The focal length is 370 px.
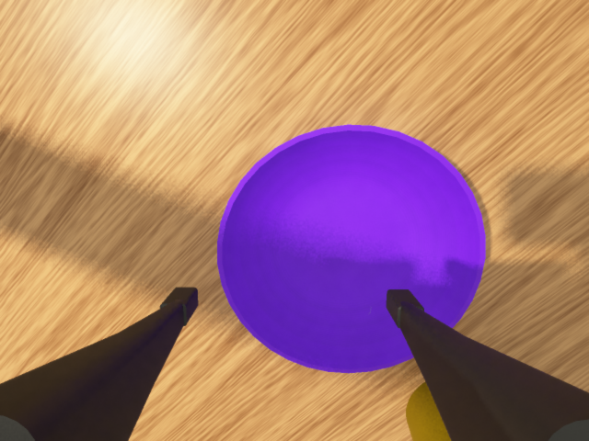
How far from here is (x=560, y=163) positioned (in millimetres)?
221

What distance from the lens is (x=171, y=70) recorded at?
216mm

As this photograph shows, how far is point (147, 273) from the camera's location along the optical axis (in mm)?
255

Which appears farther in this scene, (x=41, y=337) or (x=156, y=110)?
(x=41, y=337)

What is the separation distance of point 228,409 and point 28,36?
28.4cm

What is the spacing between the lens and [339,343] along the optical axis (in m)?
0.242

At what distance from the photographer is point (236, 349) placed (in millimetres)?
269

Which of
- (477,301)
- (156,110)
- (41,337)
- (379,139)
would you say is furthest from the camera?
(41,337)

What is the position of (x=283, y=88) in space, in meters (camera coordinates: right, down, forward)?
(-0.006, -0.078, 0.216)

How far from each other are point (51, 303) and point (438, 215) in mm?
273

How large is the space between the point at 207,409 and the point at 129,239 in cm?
14.6

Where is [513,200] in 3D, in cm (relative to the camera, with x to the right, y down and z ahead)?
(13.6, -1.2, 22.8)

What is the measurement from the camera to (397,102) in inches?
8.48

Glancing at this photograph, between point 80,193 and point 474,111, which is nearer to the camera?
point 474,111

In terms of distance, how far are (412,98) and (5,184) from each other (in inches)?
10.42

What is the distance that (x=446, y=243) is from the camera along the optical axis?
22.2 centimetres

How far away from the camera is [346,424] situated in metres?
0.284
